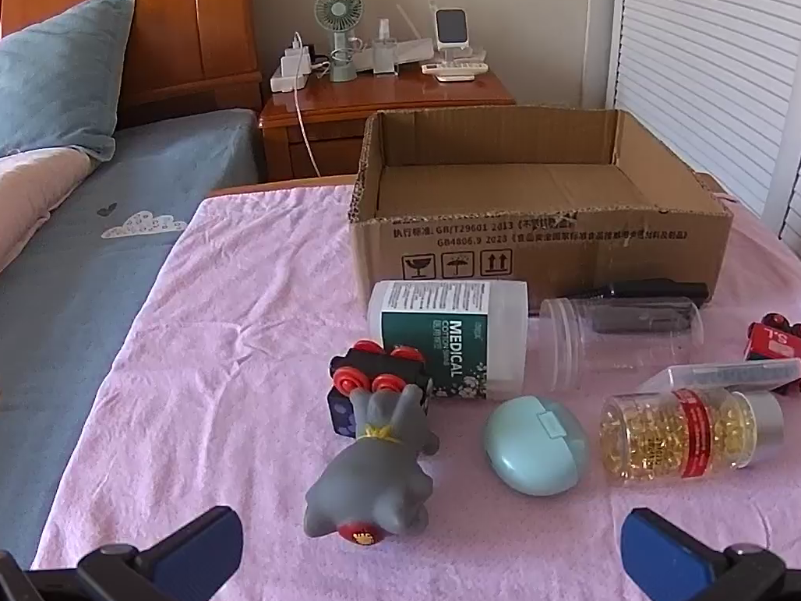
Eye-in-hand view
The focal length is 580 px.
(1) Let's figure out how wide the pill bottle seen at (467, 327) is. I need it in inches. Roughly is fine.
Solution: That'd be about 3 in.
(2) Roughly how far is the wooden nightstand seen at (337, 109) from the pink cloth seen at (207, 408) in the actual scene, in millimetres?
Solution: Around 812 mm.
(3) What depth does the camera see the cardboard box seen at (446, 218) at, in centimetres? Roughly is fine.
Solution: About 34 cm.
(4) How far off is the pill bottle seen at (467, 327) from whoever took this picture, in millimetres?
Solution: Somewhere near 297 mm.
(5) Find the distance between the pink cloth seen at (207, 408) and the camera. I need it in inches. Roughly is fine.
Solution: 13 in or so.
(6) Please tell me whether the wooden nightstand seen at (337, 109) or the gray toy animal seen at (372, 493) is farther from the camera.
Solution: Farther: the wooden nightstand
